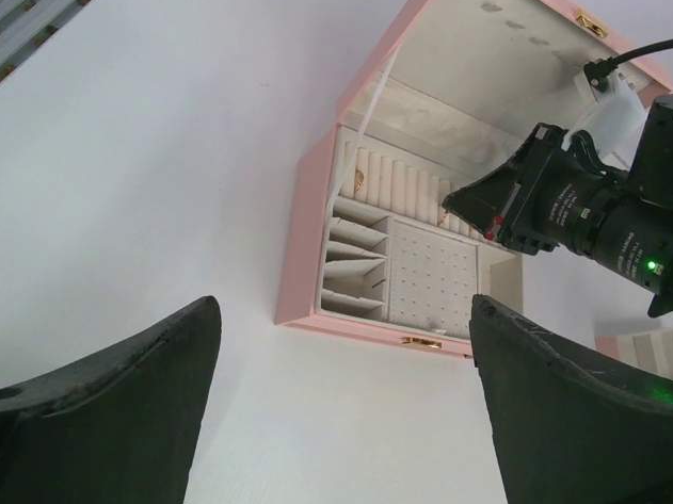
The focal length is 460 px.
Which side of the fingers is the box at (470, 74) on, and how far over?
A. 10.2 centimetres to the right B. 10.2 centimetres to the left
A

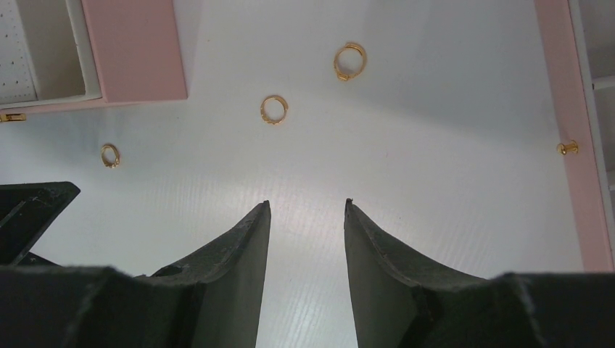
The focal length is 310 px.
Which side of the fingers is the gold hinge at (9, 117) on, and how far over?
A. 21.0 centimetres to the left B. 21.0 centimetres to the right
A

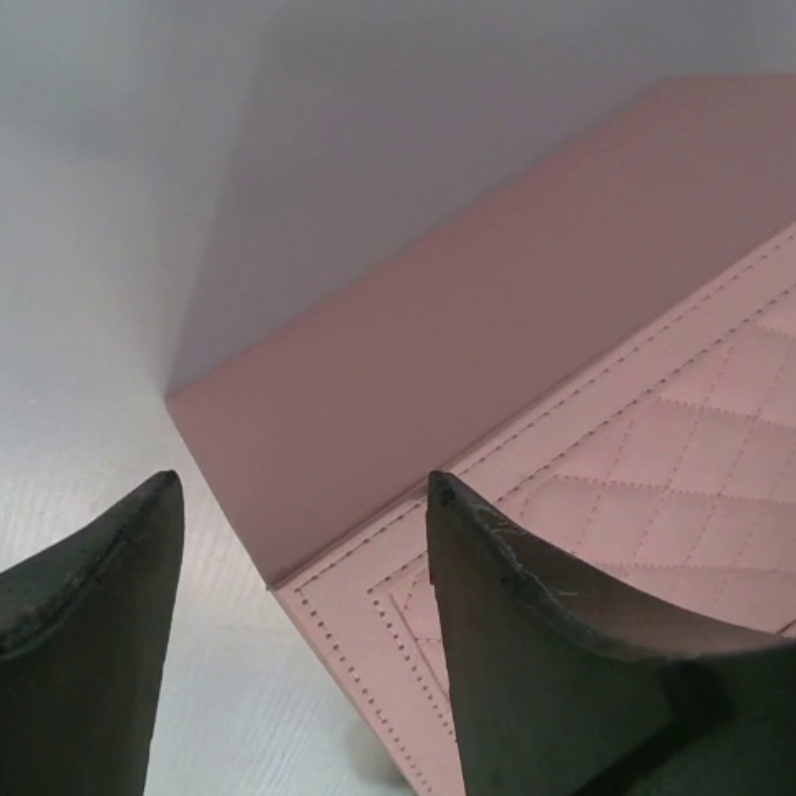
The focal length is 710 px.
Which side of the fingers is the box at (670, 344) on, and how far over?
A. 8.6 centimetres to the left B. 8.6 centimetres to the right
B

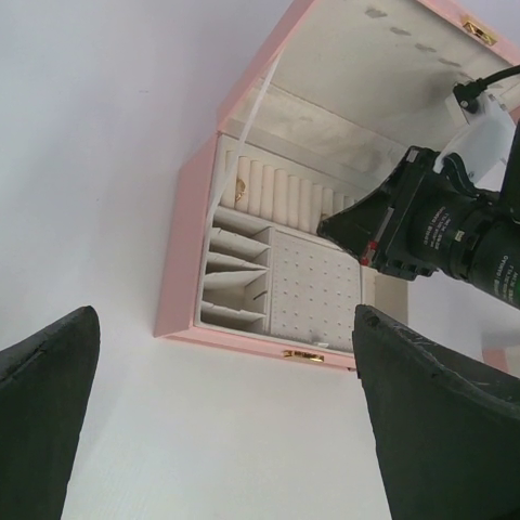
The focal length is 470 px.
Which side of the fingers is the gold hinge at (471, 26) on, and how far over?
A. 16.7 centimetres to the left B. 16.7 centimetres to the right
B

